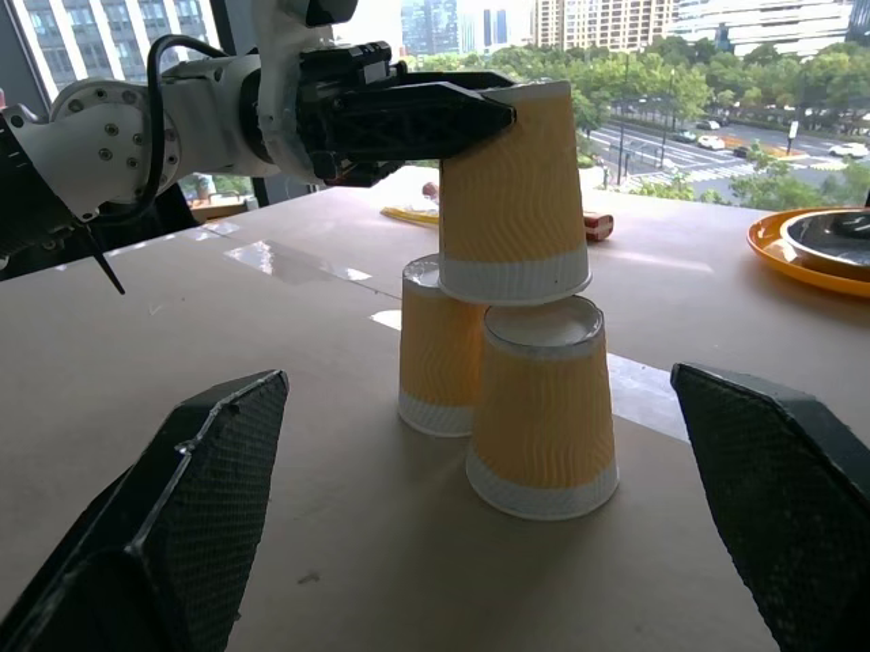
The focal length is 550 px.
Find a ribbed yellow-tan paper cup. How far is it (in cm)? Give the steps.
Location: (541, 461)
Opposite edges: (475, 416), (609, 404)
Size in the image = √((609 - 475)² + (416 - 404)²) = 135 px
Real size ≈ 6.0 cm
Distance = focal length × real size / size in the image = 550 × 6.0 / 135 = 24.4 cm
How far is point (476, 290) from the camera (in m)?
0.230
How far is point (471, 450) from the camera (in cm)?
27.1
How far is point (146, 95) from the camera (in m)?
0.266
